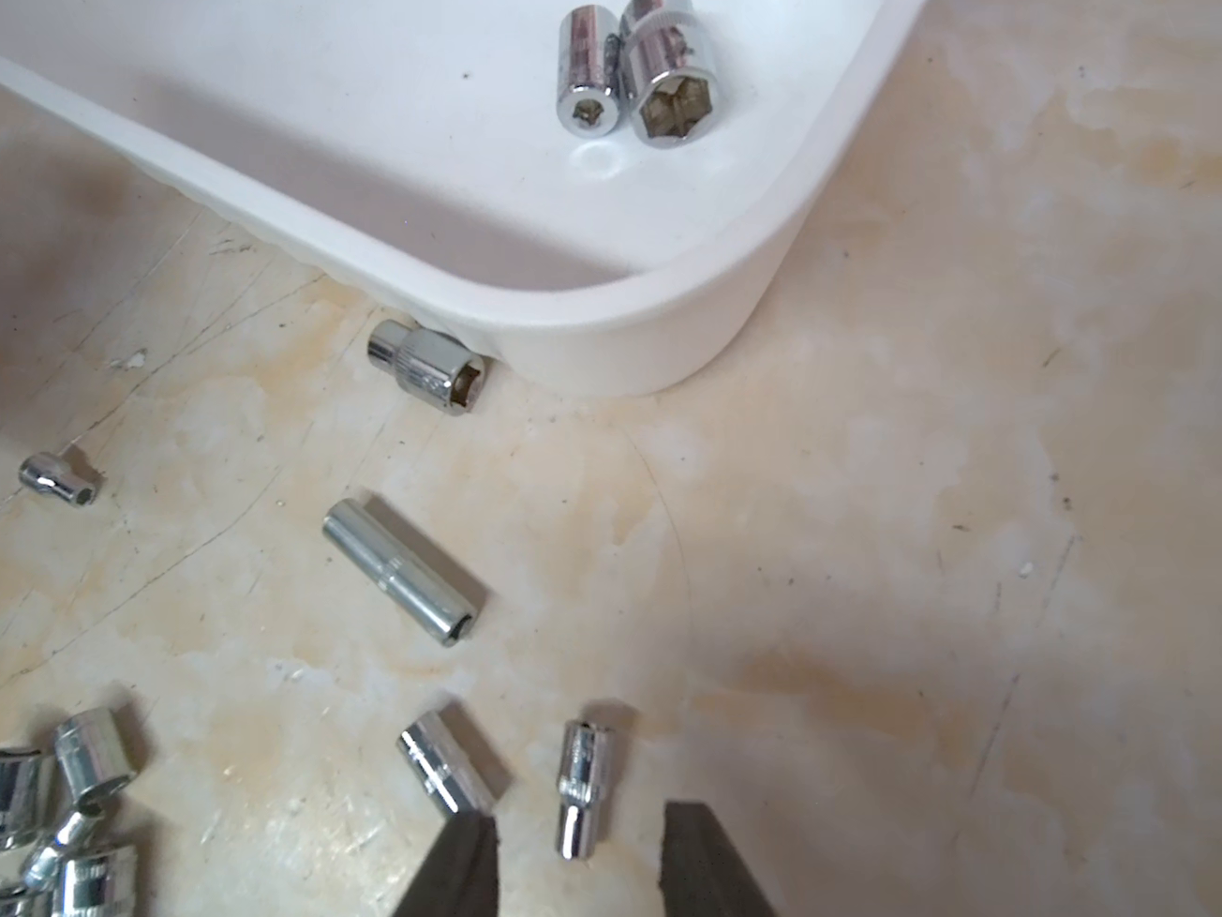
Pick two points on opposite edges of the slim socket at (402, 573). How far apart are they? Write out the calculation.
True size ≈ 4.6 cm
Edge pixels: (333, 508), (465, 633)
Size in the image = sqrt((465 - 333)^2 + (633 - 508)^2) = 182 px
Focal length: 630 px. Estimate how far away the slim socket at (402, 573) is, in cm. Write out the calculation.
Distance = focal length * true size / size in the image = 630 * 4.6 / 182 = 15.9 cm
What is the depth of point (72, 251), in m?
0.218
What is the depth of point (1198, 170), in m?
0.153
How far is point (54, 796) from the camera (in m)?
0.172
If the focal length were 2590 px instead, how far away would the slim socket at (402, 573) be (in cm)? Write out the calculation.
Distance = focal length * true size / size in the image = 2590 * 4.6 / 182 = 65.5 cm
